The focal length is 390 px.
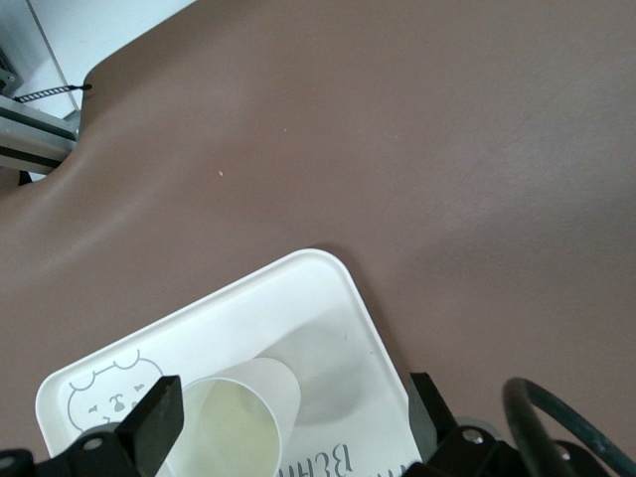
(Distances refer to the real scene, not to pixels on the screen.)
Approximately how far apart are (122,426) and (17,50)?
16.95 inches

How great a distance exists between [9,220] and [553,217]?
18.20 inches

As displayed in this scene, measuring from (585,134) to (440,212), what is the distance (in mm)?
112

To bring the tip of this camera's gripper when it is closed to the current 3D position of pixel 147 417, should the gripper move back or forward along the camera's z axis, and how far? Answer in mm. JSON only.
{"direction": "back", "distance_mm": 44}

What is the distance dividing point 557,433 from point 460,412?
0.210 ft

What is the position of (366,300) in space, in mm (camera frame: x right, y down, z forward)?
(35, 46, 295)

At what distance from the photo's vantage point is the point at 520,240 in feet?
0.898

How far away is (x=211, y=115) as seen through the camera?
0.324 m

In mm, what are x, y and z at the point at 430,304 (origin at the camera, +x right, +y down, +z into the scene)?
(82, 48, 285)

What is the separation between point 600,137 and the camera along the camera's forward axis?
26.5 centimetres

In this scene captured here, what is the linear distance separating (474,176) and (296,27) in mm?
186

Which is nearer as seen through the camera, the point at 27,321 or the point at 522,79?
the point at 522,79

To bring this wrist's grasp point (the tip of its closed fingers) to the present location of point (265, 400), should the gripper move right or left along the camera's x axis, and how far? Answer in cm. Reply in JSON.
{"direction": "left", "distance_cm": 2.1}

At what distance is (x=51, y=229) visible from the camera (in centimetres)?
34.9

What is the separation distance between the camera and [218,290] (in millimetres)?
320

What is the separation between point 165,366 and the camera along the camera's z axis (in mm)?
324

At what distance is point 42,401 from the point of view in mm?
342

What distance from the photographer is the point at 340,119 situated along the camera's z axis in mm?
302

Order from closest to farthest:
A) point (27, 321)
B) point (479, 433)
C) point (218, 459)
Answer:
point (479, 433), point (218, 459), point (27, 321)

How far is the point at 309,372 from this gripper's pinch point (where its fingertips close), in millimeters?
142

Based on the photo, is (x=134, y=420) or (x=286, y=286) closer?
(x=134, y=420)

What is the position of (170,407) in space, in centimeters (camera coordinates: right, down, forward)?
(-5.4, 6.1, 13.8)

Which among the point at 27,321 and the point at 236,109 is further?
the point at 27,321

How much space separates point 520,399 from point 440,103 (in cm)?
23.5

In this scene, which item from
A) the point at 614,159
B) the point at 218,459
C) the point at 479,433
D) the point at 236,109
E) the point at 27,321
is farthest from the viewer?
the point at 27,321

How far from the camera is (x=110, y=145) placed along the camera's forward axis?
1.112 ft

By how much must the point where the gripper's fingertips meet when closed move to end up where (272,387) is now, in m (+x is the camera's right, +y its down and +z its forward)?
(-0.021, 0.037, 0.090)
